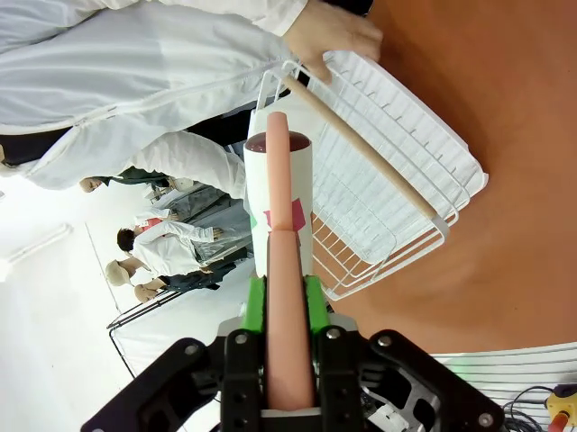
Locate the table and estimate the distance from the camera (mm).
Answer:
[514,118], 324 mm

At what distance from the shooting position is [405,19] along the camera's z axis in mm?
390

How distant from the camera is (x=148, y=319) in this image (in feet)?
9.485

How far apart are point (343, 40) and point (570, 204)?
1.206 ft

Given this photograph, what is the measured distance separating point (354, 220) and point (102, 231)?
15.409ft

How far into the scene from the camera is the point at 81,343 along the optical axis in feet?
11.954

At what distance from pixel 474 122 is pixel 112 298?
4683 millimetres

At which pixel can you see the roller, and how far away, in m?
(280,180), 0.172 m

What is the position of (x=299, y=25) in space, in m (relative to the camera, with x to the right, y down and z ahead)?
(0.014, -0.265, 0.385)

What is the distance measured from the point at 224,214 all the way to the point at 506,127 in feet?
6.146

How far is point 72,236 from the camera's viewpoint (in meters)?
4.170

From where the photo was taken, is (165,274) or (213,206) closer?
(165,274)

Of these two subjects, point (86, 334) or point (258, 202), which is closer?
point (258, 202)

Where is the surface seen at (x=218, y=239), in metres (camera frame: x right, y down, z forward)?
(-0.443, 0.110, 2.019)

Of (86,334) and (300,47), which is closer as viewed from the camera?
(300,47)

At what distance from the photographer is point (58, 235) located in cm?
413.6

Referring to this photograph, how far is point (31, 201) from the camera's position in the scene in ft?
11.695

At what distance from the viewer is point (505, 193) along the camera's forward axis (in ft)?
1.255

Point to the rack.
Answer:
(397, 172)

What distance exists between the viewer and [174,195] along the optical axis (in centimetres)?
348.6
